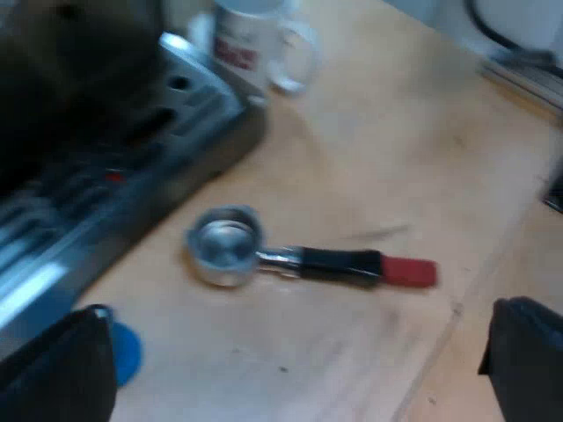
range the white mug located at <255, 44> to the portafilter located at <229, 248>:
0.207 meters.
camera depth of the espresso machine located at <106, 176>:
0.412 meters.
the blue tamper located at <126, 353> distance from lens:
0.377 meters.
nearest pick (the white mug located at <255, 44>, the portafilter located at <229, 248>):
The portafilter.
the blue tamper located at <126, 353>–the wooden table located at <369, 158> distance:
0.300 meters.
